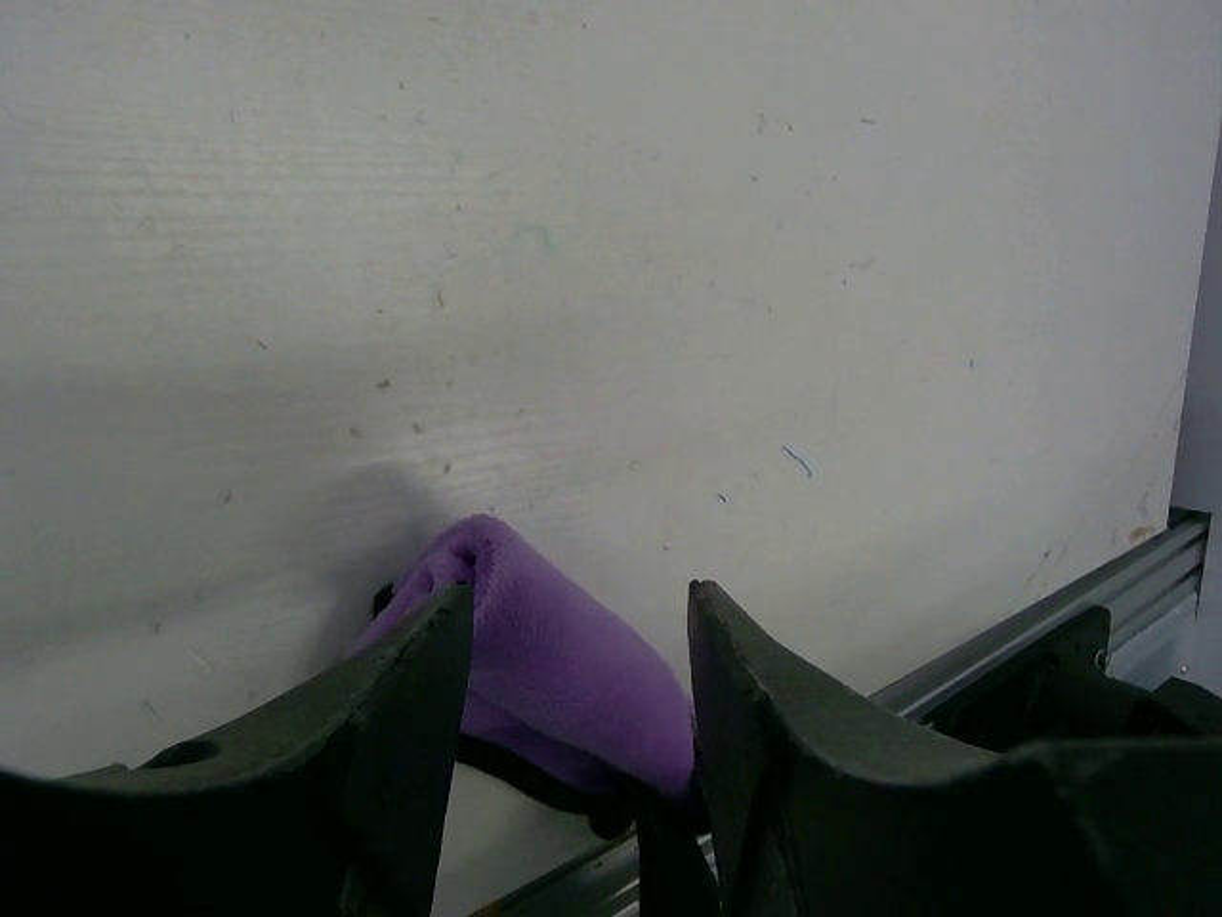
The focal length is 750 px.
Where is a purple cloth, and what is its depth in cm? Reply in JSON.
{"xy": [569, 692], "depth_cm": 20.1}
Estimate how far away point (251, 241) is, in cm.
18.4
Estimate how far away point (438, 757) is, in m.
0.113
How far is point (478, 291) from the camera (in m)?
0.221
